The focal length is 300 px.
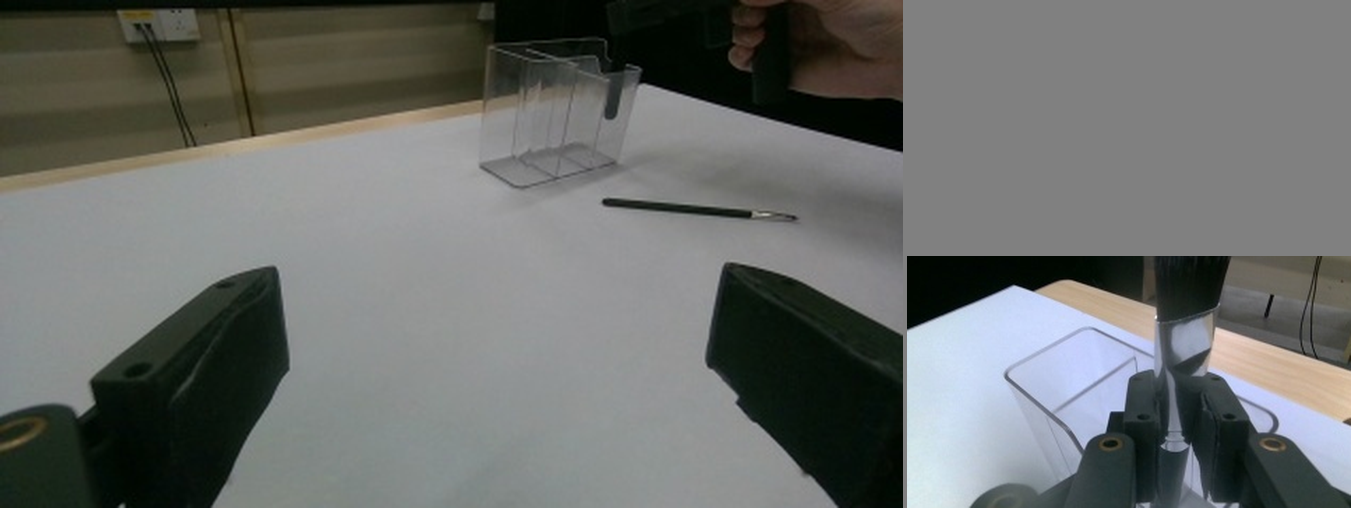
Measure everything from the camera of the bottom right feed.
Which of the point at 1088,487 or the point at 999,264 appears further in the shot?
the point at 999,264

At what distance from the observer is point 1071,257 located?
39.94 inches

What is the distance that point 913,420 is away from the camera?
11.80 inches

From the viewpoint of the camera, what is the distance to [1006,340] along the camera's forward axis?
394mm

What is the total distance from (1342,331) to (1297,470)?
1735mm

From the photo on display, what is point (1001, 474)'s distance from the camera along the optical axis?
0.240m

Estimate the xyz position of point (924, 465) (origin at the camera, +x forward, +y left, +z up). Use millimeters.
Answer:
(256, 165, -67)

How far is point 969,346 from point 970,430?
6.12 inches

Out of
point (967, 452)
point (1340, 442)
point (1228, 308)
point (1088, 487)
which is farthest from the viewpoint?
point (1228, 308)

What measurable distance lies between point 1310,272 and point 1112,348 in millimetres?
1263

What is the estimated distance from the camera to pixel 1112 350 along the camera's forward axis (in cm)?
18.5

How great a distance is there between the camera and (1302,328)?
4.912 feet

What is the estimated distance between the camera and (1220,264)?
0.064 m

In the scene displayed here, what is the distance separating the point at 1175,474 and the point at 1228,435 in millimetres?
29

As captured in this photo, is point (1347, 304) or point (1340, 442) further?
point (1347, 304)

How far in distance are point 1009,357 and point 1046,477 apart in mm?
183

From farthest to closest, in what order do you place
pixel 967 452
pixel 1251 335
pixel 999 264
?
pixel 1251 335, pixel 999 264, pixel 967 452

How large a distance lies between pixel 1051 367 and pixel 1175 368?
0.122m

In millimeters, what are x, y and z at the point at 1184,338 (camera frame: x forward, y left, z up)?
(73, -14, 11)

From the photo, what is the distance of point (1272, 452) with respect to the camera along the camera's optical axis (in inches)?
2.55

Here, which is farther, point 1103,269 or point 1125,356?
point 1103,269

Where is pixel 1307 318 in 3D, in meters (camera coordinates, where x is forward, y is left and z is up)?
(1.524, -0.935, 0.334)

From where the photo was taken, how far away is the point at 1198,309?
0.229ft
